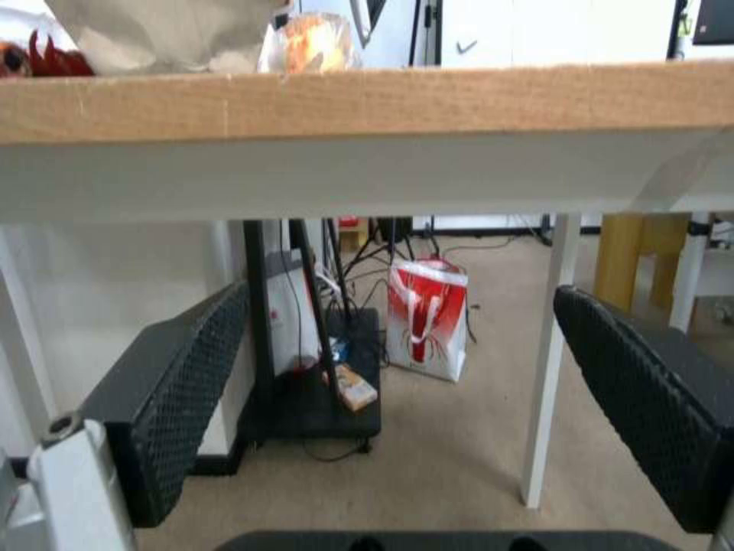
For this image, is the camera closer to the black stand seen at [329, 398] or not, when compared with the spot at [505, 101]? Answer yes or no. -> No
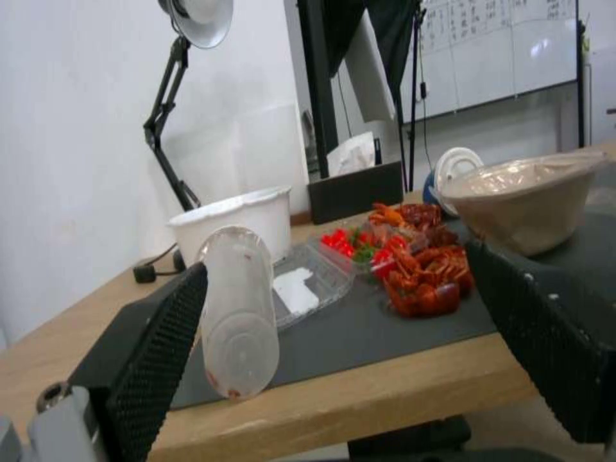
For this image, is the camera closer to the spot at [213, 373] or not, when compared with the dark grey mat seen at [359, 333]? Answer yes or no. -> Yes
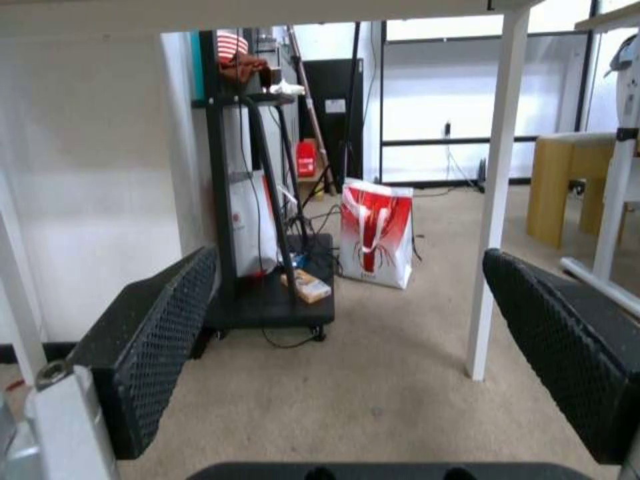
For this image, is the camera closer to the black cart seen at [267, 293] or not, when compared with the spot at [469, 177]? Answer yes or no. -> Yes
